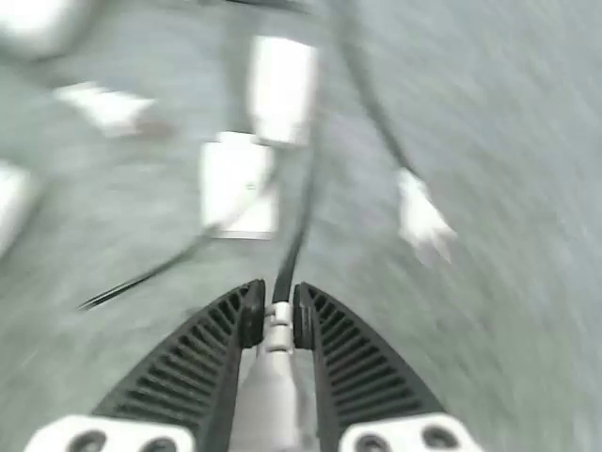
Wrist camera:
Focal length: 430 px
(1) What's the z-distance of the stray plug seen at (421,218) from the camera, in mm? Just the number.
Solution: 252
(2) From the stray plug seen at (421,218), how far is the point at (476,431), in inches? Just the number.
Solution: 4.7
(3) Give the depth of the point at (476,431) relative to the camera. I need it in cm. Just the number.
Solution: 23.4
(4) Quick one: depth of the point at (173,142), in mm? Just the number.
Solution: 243
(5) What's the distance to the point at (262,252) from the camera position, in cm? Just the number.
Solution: 23.7
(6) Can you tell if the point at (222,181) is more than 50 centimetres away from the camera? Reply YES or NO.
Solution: NO
